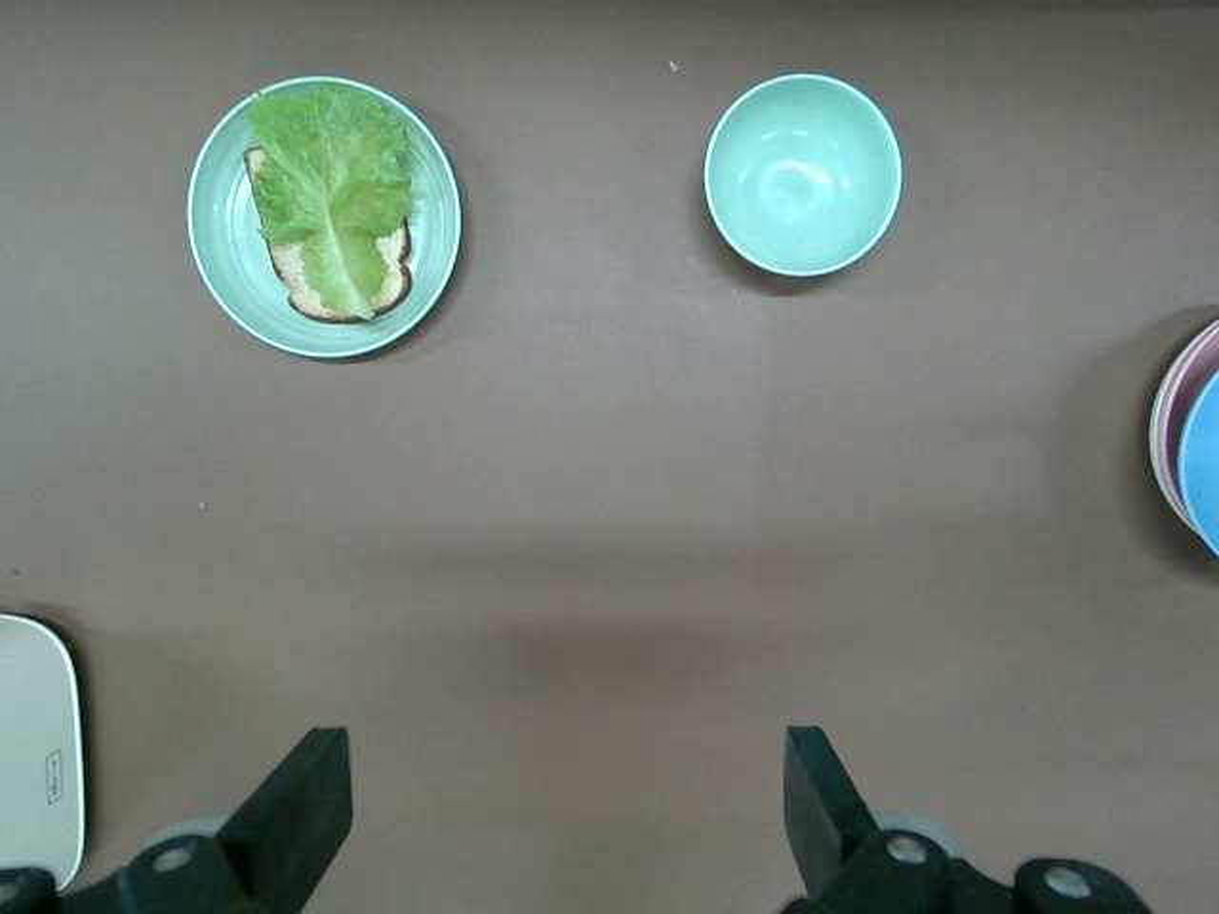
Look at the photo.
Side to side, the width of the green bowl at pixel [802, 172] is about 5 in.
